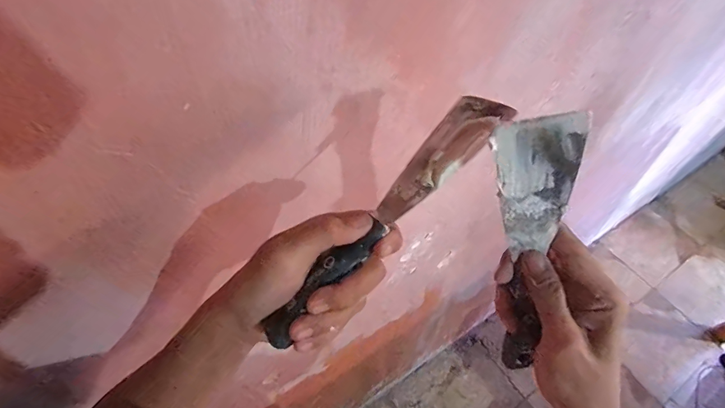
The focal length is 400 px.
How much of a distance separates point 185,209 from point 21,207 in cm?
8.8

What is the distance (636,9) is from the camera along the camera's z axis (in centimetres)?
48.4

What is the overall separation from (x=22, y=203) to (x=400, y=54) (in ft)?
0.84

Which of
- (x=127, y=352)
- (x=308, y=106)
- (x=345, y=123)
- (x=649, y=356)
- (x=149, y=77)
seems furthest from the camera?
(x=649, y=356)

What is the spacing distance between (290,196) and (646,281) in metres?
1.85

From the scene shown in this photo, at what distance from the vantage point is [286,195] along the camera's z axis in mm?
347

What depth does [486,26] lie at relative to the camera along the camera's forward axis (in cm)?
34.5

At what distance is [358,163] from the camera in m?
0.37

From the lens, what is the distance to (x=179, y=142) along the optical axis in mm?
252

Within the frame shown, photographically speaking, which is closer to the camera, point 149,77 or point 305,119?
point 149,77

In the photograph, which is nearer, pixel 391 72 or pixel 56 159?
pixel 56 159

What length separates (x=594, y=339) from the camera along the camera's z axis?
9.23 inches

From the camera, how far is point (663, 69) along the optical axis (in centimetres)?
71.6

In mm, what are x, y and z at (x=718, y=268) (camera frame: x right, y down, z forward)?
(1583, 286, 1663)

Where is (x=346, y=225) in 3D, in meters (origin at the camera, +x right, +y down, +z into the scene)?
(-0.009, 0.013, 0.236)

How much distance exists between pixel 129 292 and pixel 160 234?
6.6 cm

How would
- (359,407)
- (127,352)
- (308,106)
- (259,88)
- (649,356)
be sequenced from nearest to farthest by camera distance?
(259,88) → (308,106) → (127,352) → (359,407) → (649,356)

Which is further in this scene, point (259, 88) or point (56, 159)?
point (259, 88)

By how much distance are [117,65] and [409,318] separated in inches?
31.57

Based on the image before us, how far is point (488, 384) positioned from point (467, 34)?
4.525 feet

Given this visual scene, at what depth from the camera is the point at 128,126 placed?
0.22m

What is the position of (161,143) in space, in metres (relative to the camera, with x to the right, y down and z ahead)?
(-0.119, -0.035, 0.244)

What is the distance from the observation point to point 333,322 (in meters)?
0.24
